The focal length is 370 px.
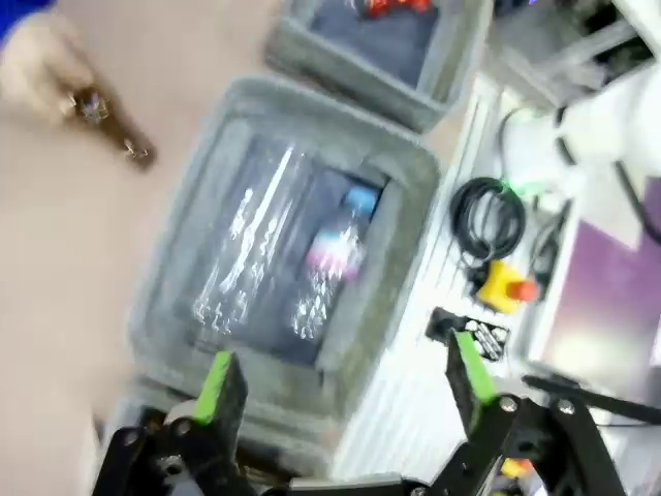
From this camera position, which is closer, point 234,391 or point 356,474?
point 234,391

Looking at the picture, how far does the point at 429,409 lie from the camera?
2.022 feet

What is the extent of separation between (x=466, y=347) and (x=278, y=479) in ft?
1.09

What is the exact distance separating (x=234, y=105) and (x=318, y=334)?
258 millimetres

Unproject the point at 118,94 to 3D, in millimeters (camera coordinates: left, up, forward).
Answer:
(240, 179, 350)

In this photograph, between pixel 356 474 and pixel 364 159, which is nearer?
pixel 364 159

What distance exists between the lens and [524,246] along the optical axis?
2.232 ft

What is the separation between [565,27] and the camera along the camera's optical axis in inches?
64.06

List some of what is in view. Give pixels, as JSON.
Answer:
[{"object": "red can", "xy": [389, 4]}]

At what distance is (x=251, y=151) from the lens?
0.39 meters

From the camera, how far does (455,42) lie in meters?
0.44

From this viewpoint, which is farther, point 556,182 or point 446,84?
point 556,182

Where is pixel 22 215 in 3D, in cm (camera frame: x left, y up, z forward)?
(34.1, 4.2, 31.4)

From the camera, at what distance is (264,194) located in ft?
1.30

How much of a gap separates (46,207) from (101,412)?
0.23 metres

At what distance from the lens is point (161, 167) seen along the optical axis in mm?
367

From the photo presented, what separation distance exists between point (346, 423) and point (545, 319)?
0.54 m

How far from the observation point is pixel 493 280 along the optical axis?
24.03 inches
